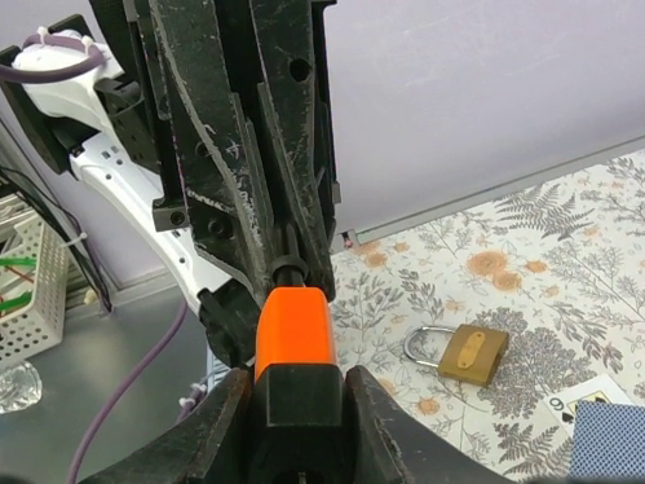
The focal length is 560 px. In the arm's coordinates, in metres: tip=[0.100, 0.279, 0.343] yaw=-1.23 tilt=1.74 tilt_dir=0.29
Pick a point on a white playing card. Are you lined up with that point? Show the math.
White playing card: pixel (575, 399)
Spot straight below the gripper: (298, 377)
Offset right in the image ≈ 0.141 m
Offset up in the image ≈ 0.225 m (measured in the arm's xy plane; from this camera angle, the point appears below the landing spot)
Image right, in the arm's axes = (cos(yaw), sin(yaw)) = (cos(-1.23), sin(-1.23)) = (0.334, -0.942)
Image up, in the arm's axes = (-sin(yaw), cos(yaw)) = (0.942, 0.334)
Move = offset right × image right + offset up × image up = 0.141 × (0.334, -0.942) + 0.225 × (0.942, 0.334) = (0.259, -0.058) m
Goal = tip + move = (0.100, 0.279) + (0.259, -0.058) = (0.359, 0.221) m
Length of the move = √(0.259² + (-0.058)²) = 0.265 m
Lined up (within 0.02 m)? 0.265 ≥ 0.02, so no
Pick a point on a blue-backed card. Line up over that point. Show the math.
Blue-backed card: pixel (617, 440)
Spot straight below the gripper: (298, 377)
Offset right in the image ≈ 0.157 m
Offset up in the image ≈ 0.177 m (measured in the arm's xy plane; from this camera angle, the point appears below the landing spot)
Image right, in the arm's axes = (cos(yaw), sin(yaw)) = (cos(-1.23), sin(-1.23)) = (0.334, -0.942)
Image up, in the arm's axes = (-sin(yaw), cos(yaw)) = (0.942, 0.334)
Move = offset right × image right + offset up × image up = 0.157 × (0.334, -0.942) + 0.177 × (0.942, 0.334) = (0.219, -0.089) m
Goal = tip + move = (0.100, 0.279) + (0.219, -0.089) = (0.319, 0.190) m
Length of the move = √(0.219² + (-0.089)²) = 0.236 m
Lined up to begin with (within 0.02 m)? 0.236 ≥ 0.02, so no
